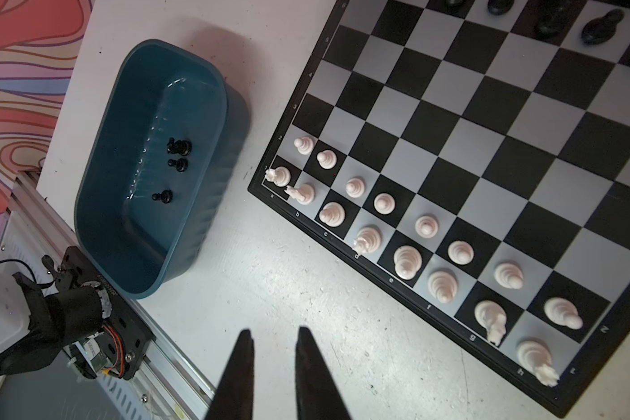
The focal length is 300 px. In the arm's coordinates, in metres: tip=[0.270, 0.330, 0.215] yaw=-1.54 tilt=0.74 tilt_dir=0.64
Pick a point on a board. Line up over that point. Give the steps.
Board: at (516, 135)
Going straight down, the gripper lands at: (368, 259)
Error right in the image ~ 0.107 m
Error up in the image ~ 0.089 m
Image right, in the arm's axes = (cos(yaw), sin(yaw)) = (cos(-1.54), sin(-1.54)) = (0.031, -1.000)
Image up, in the arm's axes = (-sin(yaw), cos(yaw)) = (1.000, 0.031)
Move = error right * image right + error up * image up = 0.107 * (0.031, -1.000) + 0.089 * (1.000, 0.031) = (0.092, -0.104) m
New position = tip + move = (0.270, 0.330) + (0.092, -0.104) = (0.362, 0.226) m
Distance to move = sqrt(0.092**2 + (-0.104)**2) = 0.139 m
Lined up to begin with (within 0.02 m)? 0.139 >= 0.02, so no
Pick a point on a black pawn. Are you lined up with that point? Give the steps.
Black pawn: at (599, 28)
Going straight down, the gripper lands at: (368, 259)
Error right in the image ~ 0.151 m
Error up in the image ~ 0.145 m
Image right, in the arm's axes = (cos(yaw), sin(yaw)) = (cos(-1.54), sin(-1.54)) = (0.031, -1.000)
Image up, in the arm's axes = (-sin(yaw), cos(yaw)) = (1.000, 0.031)
Move = error right * image right + error up * image up = 0.151 * (0.031, -1.000) + 0.145 * (1.000, 0.031) = (0.150, -0.147) m
New position = tip + move = (0.270, 0.330) + (0.150, -0.147) = (0.420, 0.183) m
Distance to move = sqrt(0.150**2 + (-0.147)**2) = 0.210 m
Lined up (within 0.02 m)? 0.210 >= 0.02, so no
